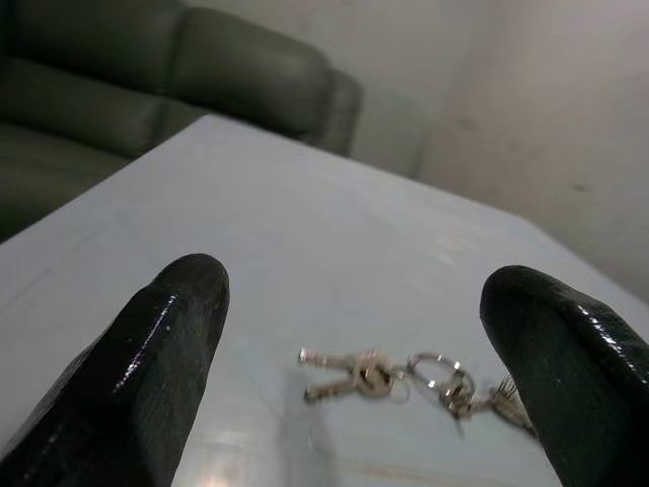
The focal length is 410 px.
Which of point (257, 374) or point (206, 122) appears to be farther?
point (206, 122)

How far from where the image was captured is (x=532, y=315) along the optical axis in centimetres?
8.3

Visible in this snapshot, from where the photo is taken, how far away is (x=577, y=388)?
6.9 cm

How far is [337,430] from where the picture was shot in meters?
0.195

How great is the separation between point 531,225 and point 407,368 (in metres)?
0.736

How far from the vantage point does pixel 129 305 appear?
0.073 m

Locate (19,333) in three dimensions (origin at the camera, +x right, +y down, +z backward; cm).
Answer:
(-13.5, 3.8, -18.0)

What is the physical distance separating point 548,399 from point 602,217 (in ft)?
3.220

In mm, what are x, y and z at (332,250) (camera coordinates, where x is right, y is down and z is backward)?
(2, 4, -391)

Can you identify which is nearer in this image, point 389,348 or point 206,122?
point 389,348

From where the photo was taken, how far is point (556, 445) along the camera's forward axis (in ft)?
0.246

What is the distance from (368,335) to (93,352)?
0.225 metres

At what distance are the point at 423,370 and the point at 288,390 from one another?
0.095 meters

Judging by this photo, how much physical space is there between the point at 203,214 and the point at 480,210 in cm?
61.6

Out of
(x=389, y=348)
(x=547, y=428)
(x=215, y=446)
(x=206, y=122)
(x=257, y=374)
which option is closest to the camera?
(x=547, y=428)

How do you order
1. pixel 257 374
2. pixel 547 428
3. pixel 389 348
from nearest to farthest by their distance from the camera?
pixel 547 428
pixel 257 374
pixel 389 348

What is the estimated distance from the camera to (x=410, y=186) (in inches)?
31.94

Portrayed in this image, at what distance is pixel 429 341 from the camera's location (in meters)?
0.293

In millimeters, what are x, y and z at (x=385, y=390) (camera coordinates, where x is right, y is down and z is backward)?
(31, 80, -230)

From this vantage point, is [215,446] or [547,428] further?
[215,446]

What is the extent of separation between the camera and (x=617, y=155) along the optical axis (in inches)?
35.10

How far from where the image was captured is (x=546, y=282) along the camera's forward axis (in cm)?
8.6

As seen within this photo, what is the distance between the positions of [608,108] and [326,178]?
72.5 cm
